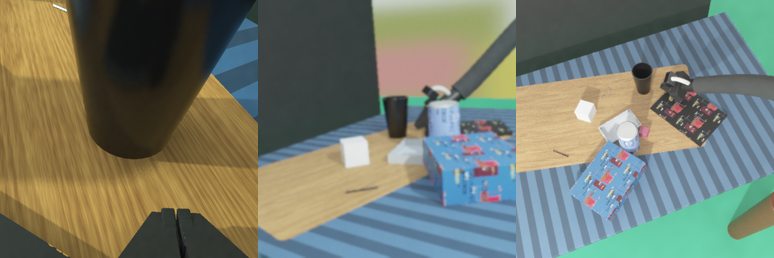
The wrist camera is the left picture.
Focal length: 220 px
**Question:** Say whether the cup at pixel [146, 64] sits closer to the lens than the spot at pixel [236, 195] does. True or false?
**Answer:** true

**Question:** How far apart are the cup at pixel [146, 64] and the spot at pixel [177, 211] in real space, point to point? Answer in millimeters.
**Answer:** 54

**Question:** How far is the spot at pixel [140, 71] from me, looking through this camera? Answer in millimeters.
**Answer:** 72

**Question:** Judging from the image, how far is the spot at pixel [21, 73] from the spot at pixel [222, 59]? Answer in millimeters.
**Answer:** 170

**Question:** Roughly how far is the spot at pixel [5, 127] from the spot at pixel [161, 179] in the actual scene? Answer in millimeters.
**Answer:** 88

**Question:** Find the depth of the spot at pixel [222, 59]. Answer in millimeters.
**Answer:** 206

